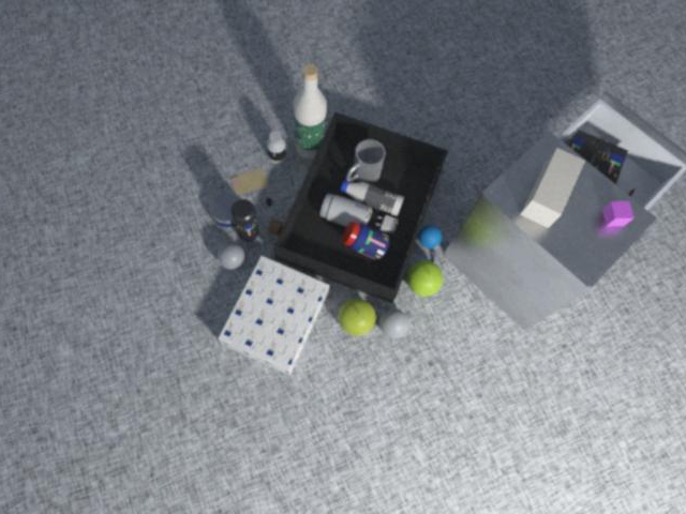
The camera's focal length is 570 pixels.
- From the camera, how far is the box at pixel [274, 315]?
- about 126 cm
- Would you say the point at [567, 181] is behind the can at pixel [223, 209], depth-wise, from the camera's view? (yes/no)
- no
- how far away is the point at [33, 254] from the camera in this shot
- about 134 cm
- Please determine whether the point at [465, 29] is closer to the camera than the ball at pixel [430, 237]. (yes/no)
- no
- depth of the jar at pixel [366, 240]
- about 131 cm
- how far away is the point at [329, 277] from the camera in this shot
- about 134 cm
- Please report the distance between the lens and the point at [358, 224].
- about 132 cm
